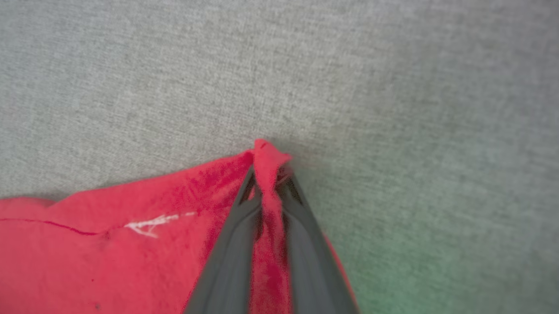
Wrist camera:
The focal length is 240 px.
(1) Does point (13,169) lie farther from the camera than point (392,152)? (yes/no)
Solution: yes
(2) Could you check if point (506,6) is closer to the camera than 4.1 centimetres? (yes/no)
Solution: no
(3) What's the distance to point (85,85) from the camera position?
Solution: Point (85,85) appears at a camera distance of 10.3 centimetres.
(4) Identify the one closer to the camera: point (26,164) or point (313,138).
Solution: Between point (26,164) and point (313,138), the lens is nearest to point (313,138).
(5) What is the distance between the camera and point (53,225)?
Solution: The z-distance from the camera to point (53,225) is 10.7 centimetres.
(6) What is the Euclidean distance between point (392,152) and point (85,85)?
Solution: Point (85,85) lies at a distance from point (392,152) of about 13.3 centimetres.
